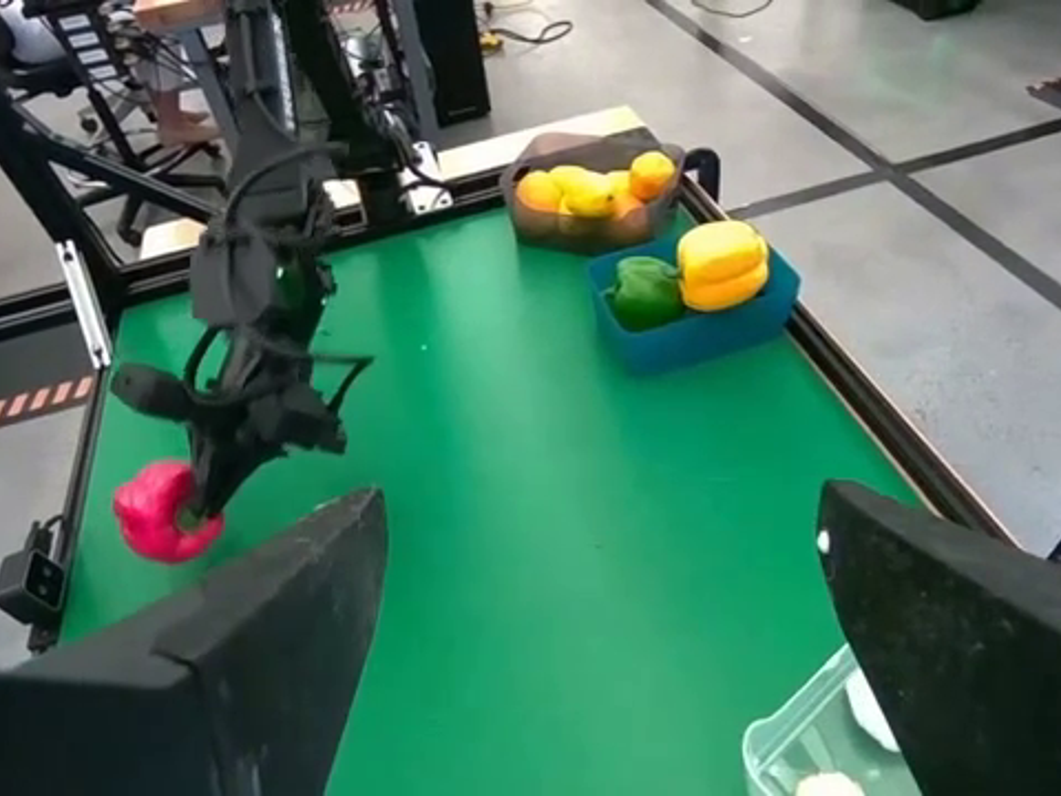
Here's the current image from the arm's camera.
Would the part of the blue basket located at (706, 334) survive a crop that discards the right half of the image?

No.

Does moving the blue basket located at (706, 334) to the image centre require increasing its x-coordinate?

No.

